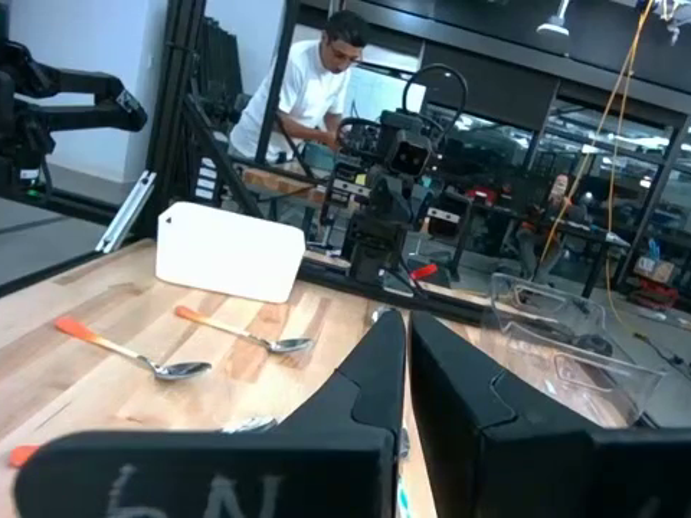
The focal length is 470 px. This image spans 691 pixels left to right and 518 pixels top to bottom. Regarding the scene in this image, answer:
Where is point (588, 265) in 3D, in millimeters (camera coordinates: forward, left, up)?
(3639, -1947, -51)

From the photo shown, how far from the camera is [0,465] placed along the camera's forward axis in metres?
0.28

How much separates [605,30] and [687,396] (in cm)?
261.6

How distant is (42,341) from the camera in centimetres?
39.8

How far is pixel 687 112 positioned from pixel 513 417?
440.3cm

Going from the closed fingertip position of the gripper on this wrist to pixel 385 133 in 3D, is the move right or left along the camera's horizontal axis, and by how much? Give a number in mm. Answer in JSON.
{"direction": "right", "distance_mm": 35}

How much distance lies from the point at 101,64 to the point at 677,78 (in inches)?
162.29

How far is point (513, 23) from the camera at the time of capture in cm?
337.5

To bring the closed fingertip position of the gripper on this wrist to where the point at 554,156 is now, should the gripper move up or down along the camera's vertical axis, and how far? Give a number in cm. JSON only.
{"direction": "up", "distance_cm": 82.2}

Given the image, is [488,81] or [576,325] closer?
[576,325]

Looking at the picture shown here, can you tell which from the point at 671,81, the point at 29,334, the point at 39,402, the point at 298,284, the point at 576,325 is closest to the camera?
the point at 39,402

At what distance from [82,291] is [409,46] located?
3467 millimetres

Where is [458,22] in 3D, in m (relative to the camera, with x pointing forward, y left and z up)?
(3.404, -0.843, 1.761)

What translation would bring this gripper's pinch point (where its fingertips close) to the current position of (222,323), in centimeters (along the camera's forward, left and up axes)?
(38.9, 14.4, -4.9)

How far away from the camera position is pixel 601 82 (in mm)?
3416

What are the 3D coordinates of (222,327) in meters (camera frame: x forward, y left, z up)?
(0.490, 0.126, -0.070)

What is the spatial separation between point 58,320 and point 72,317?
0.038ft

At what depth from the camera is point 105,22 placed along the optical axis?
3.05 metres

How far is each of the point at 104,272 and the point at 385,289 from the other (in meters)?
0.37

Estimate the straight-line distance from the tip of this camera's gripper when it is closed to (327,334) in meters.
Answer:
0.43

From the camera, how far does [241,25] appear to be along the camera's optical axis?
3185 millimetres

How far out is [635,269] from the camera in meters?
3.71

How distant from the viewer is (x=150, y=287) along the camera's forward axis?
53.8 centimetres

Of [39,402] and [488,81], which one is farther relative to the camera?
[488,81]

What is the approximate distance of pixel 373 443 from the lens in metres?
0.04

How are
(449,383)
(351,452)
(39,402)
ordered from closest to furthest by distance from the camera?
(351,452)
(449,383)
(39,402)

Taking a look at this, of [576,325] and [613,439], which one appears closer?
[613,439]
